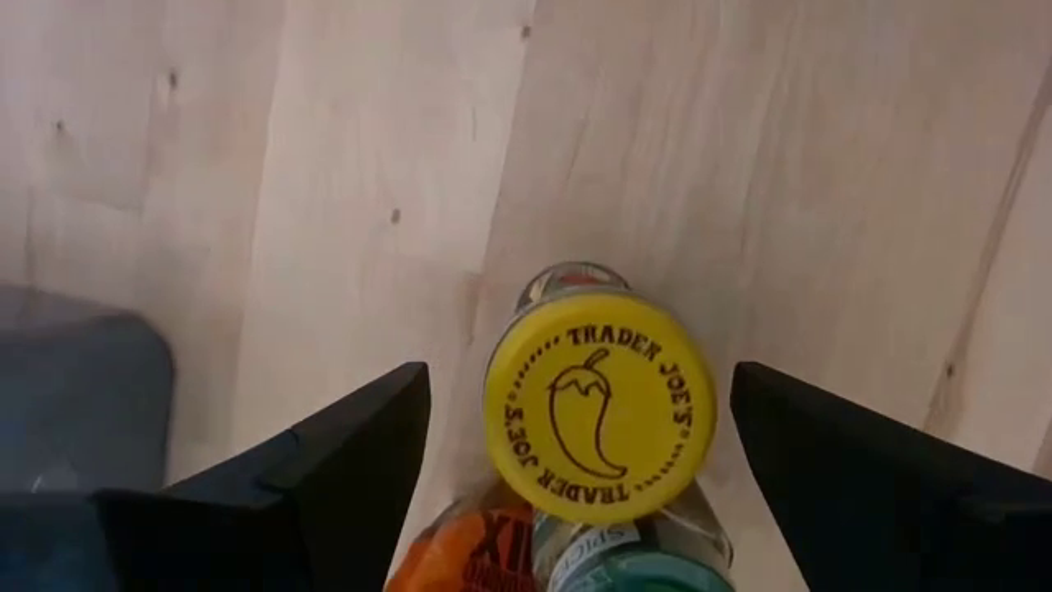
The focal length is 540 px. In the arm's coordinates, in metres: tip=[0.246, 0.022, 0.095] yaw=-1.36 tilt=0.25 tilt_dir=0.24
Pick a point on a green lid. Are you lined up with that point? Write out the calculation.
Green lid: at (641, 569)
Spot straight below the gripper: (579, 394)
Error right in the picture ≈ 0.013 m
Error up in the picture ≈ -0.038 m
Picture right, in the arm's axes = (cos(yaw), sin(yaw)) = (cos(-1.36), sin(-1.36)) = (0.209, -0.978)
Picture up, in the arm's axes = (-sin(yaw), cos(yaw)) = (0.978, 0.209)
Move = error right × picture right + error up × picture up = 0.013 × (0.209, -0.978) + (-0.038) × (0.978, 0.209) = (-0.034, -0.021) m
Goal = tip + move = (0.246, 0.022) + (-0.034, -0.021) = (0.212, 0.001) m
Length of the move = √((-0.034)² + (-0.021)²) = 0.040 m
Lined up (within 0.02 m)? 0.040 ≥ 0.02, so no
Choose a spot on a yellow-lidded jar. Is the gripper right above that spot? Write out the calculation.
Yellow-lidded jar: at (600, 405)
Spot straight below the gripper: (579, 394)
Error right in the picture ≈ 0.004 m
Error up in the picture ≈ -0.002 m
Picture right, in the arm's axes = (cos(yaw), sin(yaw)) = (cos(-1.36), sin(-1.36)) = (0.209, -0.978)
Picture up, in the arm's axes = (-sin(yaw), cos(yaw)) = (0.978, 0.209)
Move = error right × picture right + error up × picture up = 0.004 × (0.209, -0.978) + (-0.002) × (0.978, 0.209) = (-0.001, -0.004) m
Goal = tip + move = (0.246, 0.022) + (-0.001, -0.004) = (0.245, 0.018) m
Length of the move = √((-0.001)² + (-0.004)²) = 0.004 m
Lined up (within 0.02 m)? 0.004 < 0.02, so yes
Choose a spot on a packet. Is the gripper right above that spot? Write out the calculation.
Packet: at (469, 561)
Spot straight below the gripper: (579, 394)
Error right in the picture ≈ -0.030 m
Error up in the picture ≈ -0.066 m
Picture right, in the arm's axes = (cos(yaw), sin(yaw)) = (cos(-1.36), sin(-1.36)) = (0.209, -0.978)
Picture up, in the arm's axes = (-sin(yaw), cos(yaw)) = (0.978, 0.209)
Move = error right × picture right + error up × picture up = -0.030 × (0.209, -0.978) + (-0.066) × (0.978, 0.209) = (-0.071, 0.016) m
Goal = tip + move = (0.246, 0.022) + (-0.071, 0.016) = (0.175, 0.038) m
Length of the move = √((-0.071)² + 0.016²) = 0.073 m
Lined up (within 0.02 m)? 0.073 ≥ 0.02, so no
